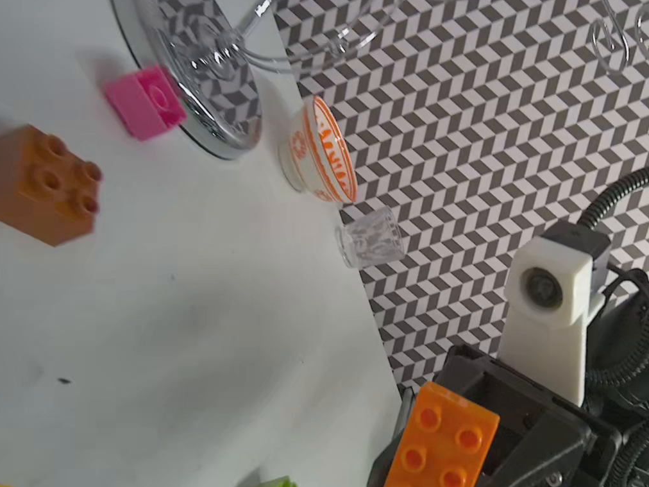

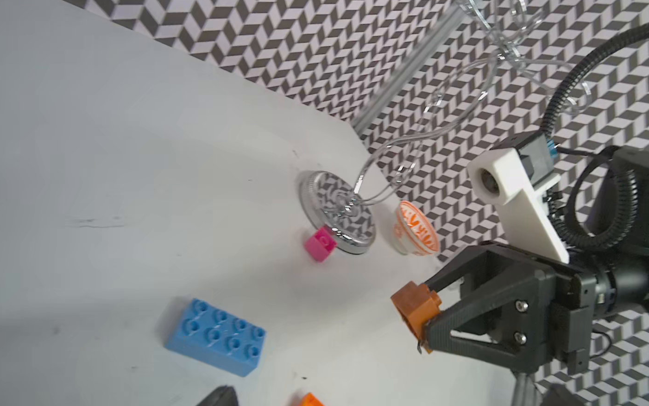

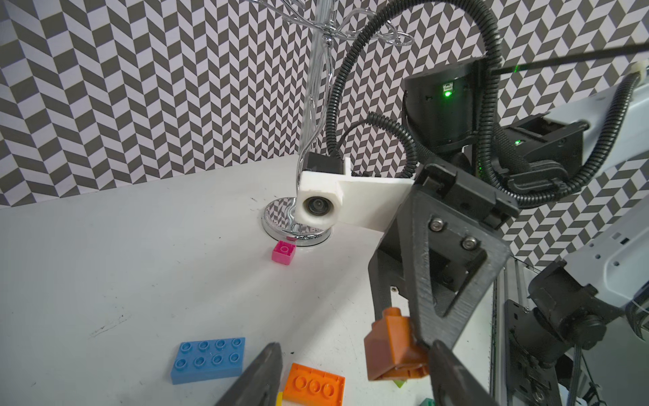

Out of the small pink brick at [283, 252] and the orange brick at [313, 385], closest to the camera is the orange brick.
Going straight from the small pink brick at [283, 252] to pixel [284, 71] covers 552 millimetres.
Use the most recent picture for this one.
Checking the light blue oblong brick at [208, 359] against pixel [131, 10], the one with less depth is the light blue oblong brick at [208, 359].
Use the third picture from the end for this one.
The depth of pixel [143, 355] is 244 millimetres.
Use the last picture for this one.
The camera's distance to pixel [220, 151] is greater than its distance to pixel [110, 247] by 273 millimetres.
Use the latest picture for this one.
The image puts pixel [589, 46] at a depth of 422 millimetres.
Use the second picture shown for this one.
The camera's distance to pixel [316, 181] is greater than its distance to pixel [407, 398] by 135 millimetres.
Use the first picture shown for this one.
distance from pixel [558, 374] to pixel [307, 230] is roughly 376 millimetres
